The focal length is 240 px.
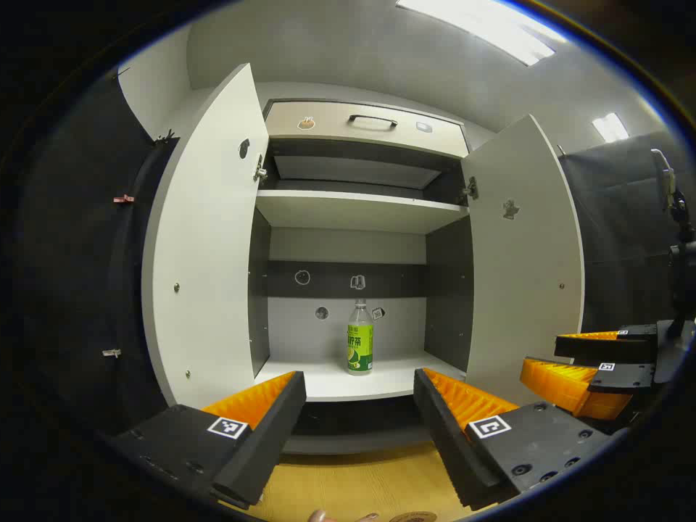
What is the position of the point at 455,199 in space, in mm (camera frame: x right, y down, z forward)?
(275, -184, 534)

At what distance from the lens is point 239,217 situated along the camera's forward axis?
0.344 meters

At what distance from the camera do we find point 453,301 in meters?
0.555

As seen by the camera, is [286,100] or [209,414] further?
[286,100]

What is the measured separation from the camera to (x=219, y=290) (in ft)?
0.912

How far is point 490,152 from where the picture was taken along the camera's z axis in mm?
375

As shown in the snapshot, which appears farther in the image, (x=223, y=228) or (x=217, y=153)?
(x=223, y=228)

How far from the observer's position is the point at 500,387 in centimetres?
31.2

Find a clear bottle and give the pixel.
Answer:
(361, 338)

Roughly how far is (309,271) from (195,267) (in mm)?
462

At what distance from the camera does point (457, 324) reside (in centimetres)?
52.0

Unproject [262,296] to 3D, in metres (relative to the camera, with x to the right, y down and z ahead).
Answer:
(-0.232, 0.108, 0.587)

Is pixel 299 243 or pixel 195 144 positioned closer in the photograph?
pixel 195 144

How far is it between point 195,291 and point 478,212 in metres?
0.529

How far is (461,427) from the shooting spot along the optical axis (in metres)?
0.069

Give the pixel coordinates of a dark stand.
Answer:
(682, 254)

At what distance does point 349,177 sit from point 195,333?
0.634 m

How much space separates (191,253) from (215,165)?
12.7cm

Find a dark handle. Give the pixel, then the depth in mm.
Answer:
(373, 118), 470 mm

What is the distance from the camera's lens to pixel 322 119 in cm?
45.5
